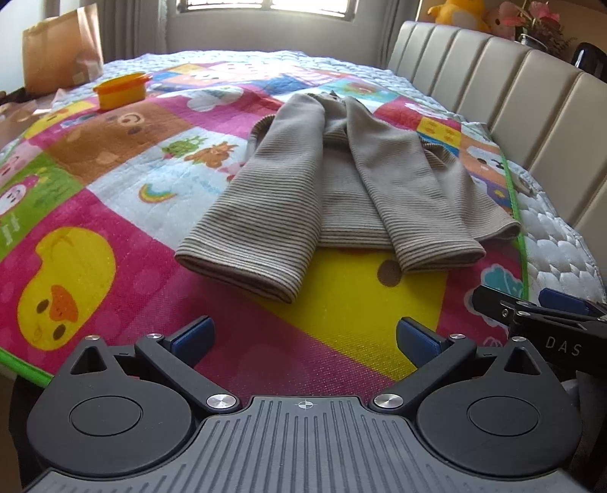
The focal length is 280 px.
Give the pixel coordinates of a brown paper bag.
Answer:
[61, 49]

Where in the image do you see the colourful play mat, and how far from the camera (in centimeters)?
[360, 303], 20.9 centimeters

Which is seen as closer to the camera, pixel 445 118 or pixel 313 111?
pixel 313 111

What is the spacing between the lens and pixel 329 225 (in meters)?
0.25

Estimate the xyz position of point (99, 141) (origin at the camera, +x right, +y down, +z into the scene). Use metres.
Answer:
(-0.293, -0.157, 0.305)

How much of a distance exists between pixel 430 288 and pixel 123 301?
248 mm

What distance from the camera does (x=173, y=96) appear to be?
0.42 meters

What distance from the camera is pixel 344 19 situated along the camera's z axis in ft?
5.49

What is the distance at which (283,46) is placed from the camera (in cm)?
177.4

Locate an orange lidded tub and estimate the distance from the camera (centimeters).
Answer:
(121, 89), 42.7 centimeters

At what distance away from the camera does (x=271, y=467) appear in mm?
41

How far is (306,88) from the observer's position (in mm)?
618

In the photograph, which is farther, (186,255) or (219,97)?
(219,97)

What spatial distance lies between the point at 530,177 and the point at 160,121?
74.7cm

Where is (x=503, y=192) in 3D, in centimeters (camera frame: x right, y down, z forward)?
(33.7, -9.9, 38.7)

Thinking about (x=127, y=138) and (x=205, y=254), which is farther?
(x=127, y=138)

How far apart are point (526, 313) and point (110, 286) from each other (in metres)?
0.28

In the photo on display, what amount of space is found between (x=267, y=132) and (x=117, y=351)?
297 mm

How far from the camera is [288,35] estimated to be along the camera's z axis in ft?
5.62

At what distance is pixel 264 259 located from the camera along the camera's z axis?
19.9 cm
